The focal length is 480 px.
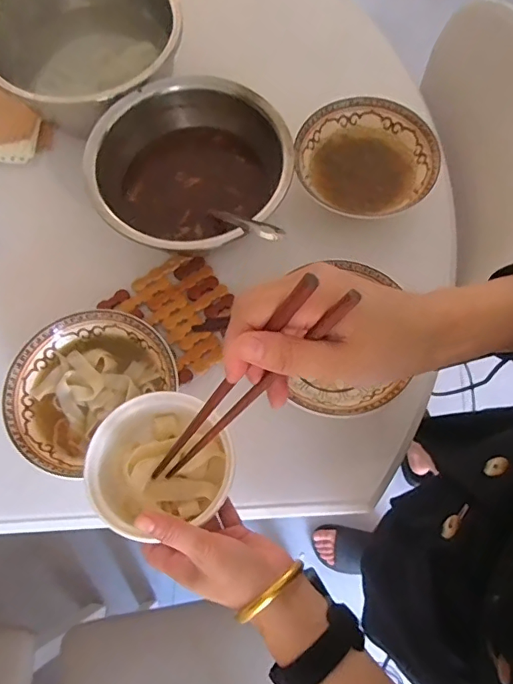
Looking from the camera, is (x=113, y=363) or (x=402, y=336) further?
(x=113, y=363)

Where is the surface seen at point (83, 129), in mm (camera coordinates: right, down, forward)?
(-236, -288, 684)

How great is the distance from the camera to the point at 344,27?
0.751 metres

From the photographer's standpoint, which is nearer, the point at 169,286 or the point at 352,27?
the point at 169,286

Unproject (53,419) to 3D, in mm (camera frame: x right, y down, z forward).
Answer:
(-223, 87, 530)

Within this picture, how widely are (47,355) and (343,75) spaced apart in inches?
24.97

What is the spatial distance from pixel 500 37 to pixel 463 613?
2.191 feet

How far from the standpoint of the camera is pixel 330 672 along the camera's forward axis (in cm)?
31.0

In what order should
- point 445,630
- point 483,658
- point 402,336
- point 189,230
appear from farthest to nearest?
point 189,230 → point 445,630 → point 483,658 → point 402,336

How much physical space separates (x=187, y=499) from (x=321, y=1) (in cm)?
74.6

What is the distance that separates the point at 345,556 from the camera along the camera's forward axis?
1148 millimetres

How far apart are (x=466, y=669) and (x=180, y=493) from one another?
255 mm

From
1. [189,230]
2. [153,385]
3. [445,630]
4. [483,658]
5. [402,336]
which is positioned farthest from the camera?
[189,230]

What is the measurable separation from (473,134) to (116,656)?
36.63 inches

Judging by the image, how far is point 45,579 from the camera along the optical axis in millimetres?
1191

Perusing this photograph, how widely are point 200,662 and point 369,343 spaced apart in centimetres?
71.3

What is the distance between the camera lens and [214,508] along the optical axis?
0.368m

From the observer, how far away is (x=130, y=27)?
2.319ft

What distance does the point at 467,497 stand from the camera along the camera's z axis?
0.395m

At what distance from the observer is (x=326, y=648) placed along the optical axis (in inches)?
12.59

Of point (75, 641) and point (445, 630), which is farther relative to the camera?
point (75, 641)

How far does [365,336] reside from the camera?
0.797 ft

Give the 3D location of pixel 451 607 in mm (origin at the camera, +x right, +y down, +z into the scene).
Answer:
(151, 207, 356)
